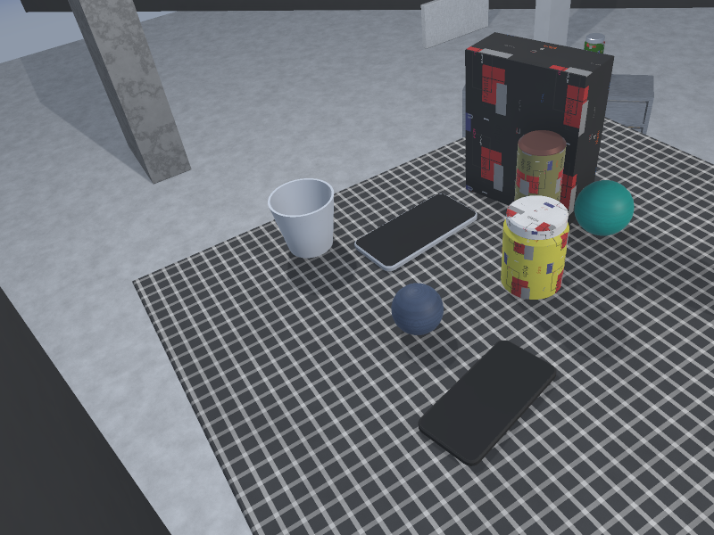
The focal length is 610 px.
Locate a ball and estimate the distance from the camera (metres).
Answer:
(417, 308), 0.632 metres

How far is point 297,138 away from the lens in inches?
114.89

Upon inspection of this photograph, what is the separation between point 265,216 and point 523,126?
181.6 cm

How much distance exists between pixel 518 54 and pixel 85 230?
7.433ft

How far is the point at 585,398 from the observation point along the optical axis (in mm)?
583

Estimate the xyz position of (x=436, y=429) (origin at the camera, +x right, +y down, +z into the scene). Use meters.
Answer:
(0.075, 0.151, 0.568)

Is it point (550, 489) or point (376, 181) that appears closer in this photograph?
point (550, 489)

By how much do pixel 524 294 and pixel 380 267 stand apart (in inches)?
7.06

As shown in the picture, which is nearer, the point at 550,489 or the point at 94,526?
the point at 550,489

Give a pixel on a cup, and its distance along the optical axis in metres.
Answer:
(309, 227), 0.752 metres

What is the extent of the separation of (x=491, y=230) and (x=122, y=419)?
1389mm

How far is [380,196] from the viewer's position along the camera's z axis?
0.88 m

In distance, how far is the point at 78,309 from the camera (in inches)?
85.08

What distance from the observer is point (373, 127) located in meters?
2.91

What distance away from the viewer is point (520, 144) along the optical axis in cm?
69.2

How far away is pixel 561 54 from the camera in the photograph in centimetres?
69.1

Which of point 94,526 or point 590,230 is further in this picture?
point 590,230

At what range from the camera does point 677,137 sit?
252.8 centimetres

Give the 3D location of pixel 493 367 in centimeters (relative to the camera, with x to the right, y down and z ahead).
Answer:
(13.8, 10.1, 61.3)

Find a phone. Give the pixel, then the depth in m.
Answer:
(486, 401), 0.584 m
